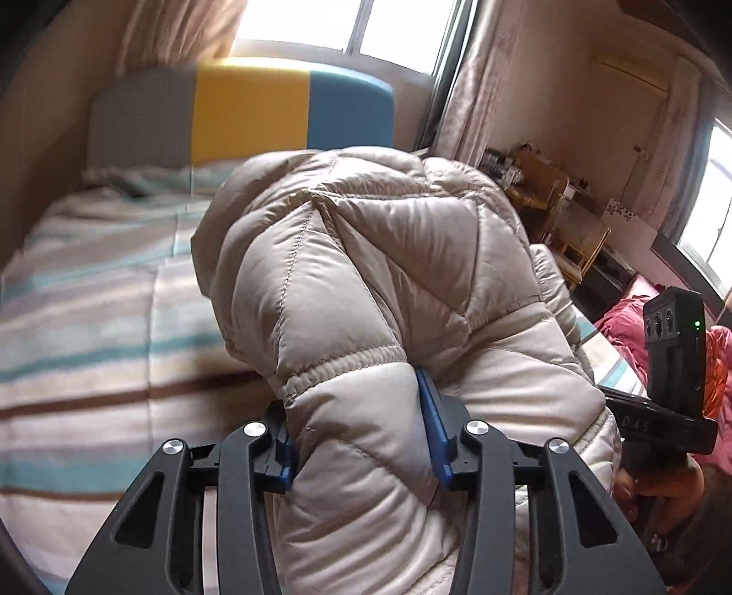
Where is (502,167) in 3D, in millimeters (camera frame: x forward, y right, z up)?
(1525, 876, 897)

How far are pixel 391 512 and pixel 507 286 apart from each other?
11.7 centimetres

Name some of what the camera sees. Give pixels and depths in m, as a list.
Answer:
- padded jacket (375, 284): 0.112 m

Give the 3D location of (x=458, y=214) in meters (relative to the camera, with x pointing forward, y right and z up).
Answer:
(0.132, 0.046, 0.045)

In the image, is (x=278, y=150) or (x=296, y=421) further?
(x=278, y=150)

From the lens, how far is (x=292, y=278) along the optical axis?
0.311 feet

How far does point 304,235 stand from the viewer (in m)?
0.10

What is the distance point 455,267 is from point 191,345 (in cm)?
22.9

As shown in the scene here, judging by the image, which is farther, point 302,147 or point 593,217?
point 593,217

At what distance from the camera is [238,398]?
199mm

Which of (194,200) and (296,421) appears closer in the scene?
(296,421)

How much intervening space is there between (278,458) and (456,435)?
0.172 ft

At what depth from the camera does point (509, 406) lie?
0.365ft

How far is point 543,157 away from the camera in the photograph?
1.69m

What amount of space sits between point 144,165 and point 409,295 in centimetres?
89.3

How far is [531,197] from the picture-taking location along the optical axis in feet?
4.47

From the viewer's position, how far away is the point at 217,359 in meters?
0.22

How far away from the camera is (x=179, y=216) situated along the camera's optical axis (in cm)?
42.8
